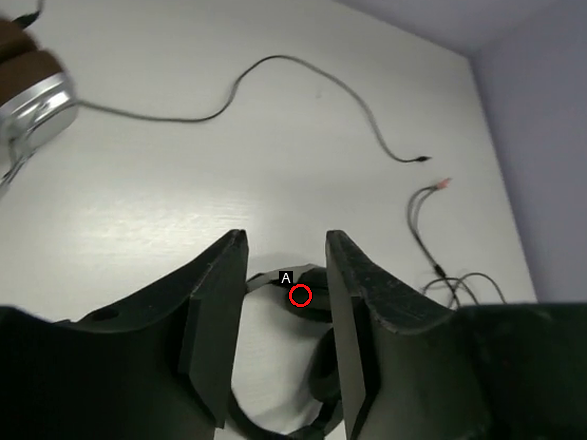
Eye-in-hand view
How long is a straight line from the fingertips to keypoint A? 0.272 m
